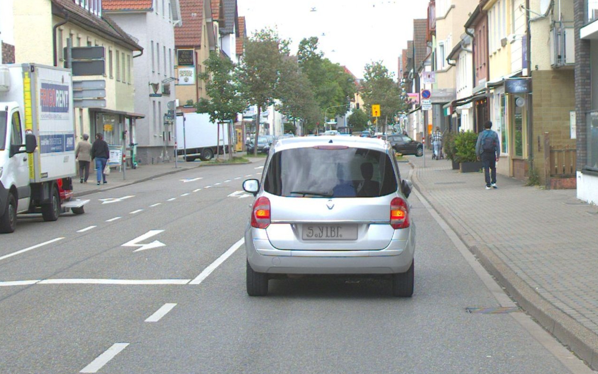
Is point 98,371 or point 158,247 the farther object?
point 158,247

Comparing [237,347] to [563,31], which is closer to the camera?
[237,347]

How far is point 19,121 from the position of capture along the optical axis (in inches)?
1115

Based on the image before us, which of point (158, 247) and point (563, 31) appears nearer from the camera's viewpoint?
point (158, 247)

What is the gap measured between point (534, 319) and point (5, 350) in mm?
4713

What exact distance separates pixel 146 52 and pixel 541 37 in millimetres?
39289

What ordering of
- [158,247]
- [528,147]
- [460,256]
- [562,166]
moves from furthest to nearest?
[528,147] > [562,166] > [158,247] > [460,256]

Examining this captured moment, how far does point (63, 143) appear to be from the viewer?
99.4 ft

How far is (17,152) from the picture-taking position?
27.6 m

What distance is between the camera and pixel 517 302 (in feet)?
51.2

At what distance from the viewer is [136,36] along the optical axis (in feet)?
234

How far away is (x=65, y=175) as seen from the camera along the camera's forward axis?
30.4 meters

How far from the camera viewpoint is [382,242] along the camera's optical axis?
14972 mm

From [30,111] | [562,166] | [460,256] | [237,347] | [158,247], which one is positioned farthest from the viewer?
[562,166]

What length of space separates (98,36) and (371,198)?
1982 inches

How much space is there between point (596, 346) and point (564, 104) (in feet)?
103

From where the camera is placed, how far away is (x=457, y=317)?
14211 mm

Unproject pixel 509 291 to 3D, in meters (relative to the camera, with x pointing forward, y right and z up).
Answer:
(16.46, 2.15, -1.06)

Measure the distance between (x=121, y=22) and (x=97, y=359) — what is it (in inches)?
2441

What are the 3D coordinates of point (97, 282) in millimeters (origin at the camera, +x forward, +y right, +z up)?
(17098, -2121, -1004)

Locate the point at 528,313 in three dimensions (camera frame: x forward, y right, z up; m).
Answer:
(14.64, 2.08, -1.14)

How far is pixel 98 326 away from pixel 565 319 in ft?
12.5

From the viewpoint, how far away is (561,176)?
39485mm
